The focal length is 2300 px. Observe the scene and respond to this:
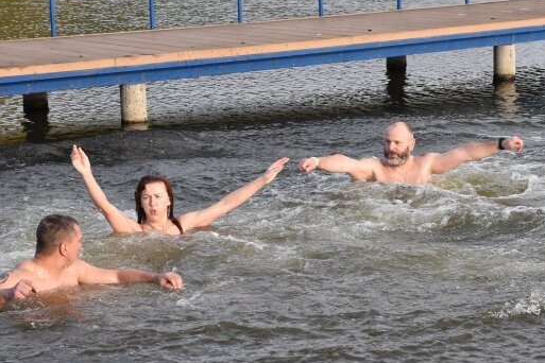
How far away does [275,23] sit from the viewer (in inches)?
1229

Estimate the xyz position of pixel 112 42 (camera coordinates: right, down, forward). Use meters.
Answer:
(-1.95, -1.68, 27.99)

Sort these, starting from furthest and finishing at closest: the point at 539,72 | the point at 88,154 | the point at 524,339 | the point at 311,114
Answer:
the point at 539,72 > the point at 311,114 > the point at 88,154 > the point at 524,339

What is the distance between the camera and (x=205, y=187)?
20477 mm

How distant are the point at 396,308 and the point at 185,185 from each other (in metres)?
6.83

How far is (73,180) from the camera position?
21.0 metres

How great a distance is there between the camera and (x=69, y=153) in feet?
77.1

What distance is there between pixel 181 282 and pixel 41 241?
895 mm

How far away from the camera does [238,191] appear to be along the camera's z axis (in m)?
16.5

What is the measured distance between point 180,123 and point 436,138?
140 inches

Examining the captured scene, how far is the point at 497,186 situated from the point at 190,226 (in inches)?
149

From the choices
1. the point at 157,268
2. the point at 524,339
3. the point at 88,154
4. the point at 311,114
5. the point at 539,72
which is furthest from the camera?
the point at 539,72

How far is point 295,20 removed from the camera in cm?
3194

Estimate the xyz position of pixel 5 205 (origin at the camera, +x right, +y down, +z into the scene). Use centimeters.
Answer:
(-222, 20, 1922)

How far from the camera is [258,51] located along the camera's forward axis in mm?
26319

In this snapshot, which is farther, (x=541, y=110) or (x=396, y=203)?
(x=541, y=110)

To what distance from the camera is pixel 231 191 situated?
20250mm

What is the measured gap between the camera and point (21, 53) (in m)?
26.2

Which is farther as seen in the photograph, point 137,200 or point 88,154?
point 88,154

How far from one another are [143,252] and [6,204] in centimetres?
350

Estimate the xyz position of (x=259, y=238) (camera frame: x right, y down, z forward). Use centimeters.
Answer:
(-9, 42, 1683)

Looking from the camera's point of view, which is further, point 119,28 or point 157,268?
point 119,28

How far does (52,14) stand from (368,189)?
10061 millimetres
